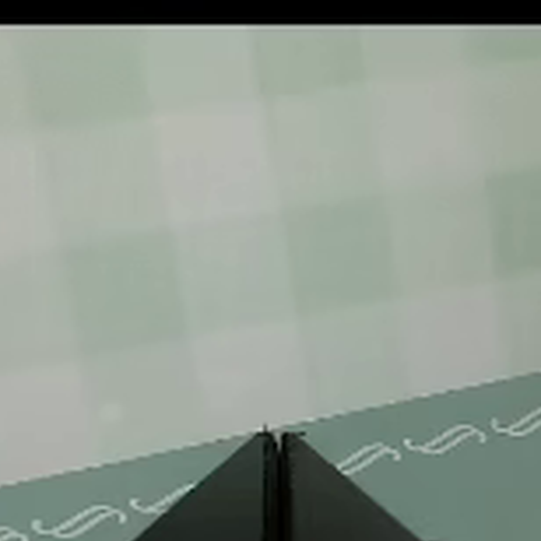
Is the spot at column 194, row 476 at less than 72 centimetres from the camera? Answer: yes
Estimate the distance from the camera to the spot at column 321, row 82. [cm] Number only. Answer: 29.6
Let me know the depth of the spot at column 226, row 324. [cm] Number only. Answer: 29.9
What is the depth value of the spot at column 381, row 458 in cm? Number only. Answer: 31.3
Now find how far the spot at column 486, row 321 is from the spot at column 226, row 324. [cm] Number only. Answer: 9.8
Depth of the spot at column 64, row 194 from the viewer in cm? Number only. Answer: 28.7
If I'm looking through this camera, how far away is the spot at column 75, row 370 in cm? Number only. Answer: 29.2
